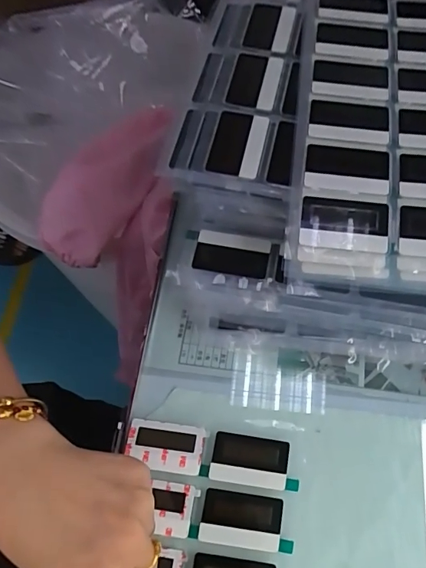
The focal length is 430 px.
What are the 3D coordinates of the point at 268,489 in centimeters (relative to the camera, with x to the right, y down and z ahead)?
(3.9, 14.4, 28.0)

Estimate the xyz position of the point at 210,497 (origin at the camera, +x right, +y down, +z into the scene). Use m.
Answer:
(-0.002, 0.148, 0.278)

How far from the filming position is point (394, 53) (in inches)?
13.48

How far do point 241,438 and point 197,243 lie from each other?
147 mm

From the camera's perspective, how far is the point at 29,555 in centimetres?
21.1

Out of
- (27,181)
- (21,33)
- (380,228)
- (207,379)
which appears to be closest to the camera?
(380,228)

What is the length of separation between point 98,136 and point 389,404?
556 mm

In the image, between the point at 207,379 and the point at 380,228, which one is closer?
the point at 380,228

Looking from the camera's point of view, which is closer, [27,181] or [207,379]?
[207,379]

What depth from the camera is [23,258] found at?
129.3cm

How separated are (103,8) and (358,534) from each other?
0.758m

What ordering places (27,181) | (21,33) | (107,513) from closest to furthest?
(107,513) → (21,33) → (27,181)

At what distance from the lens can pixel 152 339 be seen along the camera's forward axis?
349 mm

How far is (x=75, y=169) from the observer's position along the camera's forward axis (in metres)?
0.617

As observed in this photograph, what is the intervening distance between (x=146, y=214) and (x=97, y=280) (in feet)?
0.890

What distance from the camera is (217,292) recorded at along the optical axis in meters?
0.317

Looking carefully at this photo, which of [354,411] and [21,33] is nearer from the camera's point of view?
[354,411]

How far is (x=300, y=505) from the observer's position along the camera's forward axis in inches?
10.81

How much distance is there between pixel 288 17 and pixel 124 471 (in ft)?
1.206

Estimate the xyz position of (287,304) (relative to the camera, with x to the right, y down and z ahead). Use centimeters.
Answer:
(5.5, 1.6, 30.9)

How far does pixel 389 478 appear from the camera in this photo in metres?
0.283

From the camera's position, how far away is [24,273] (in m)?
1.307

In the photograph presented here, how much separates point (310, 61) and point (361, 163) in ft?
0.343
